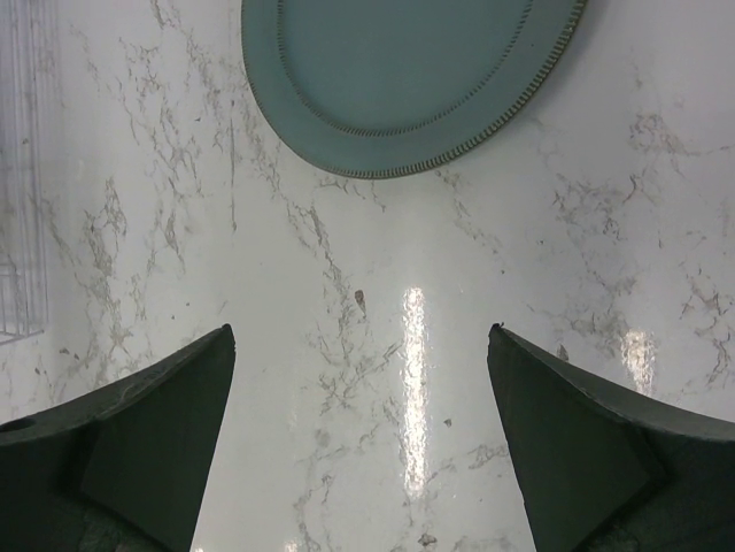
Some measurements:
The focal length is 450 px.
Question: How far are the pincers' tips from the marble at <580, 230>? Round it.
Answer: approximately 15 cm

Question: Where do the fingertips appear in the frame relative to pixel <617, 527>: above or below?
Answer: above

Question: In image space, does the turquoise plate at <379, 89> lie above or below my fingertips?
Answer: above

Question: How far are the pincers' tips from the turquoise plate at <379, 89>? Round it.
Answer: approximately 19 cm

